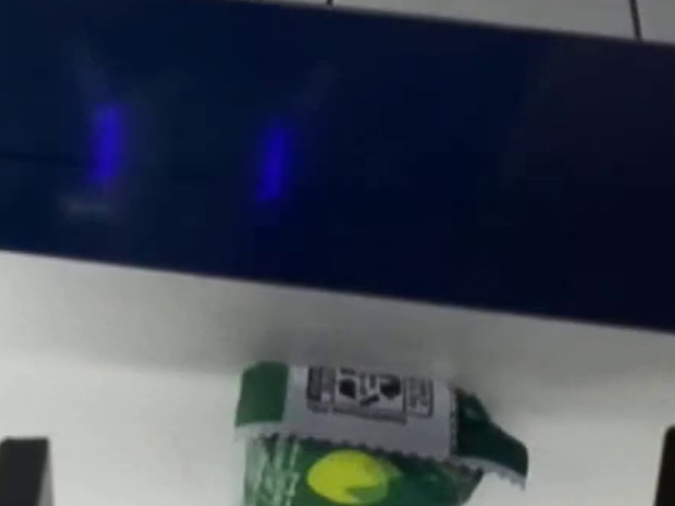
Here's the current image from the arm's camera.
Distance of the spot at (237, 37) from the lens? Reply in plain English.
Somewhere near 9.1 inches.
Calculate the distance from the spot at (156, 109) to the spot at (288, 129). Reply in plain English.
Around 1.0 inches, point to point.
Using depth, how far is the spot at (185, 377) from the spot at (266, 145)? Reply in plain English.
They're about 1.9 inches apart.
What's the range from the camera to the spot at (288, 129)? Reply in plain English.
Somewhere near 8.6 inches.
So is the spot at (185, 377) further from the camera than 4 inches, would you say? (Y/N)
Y
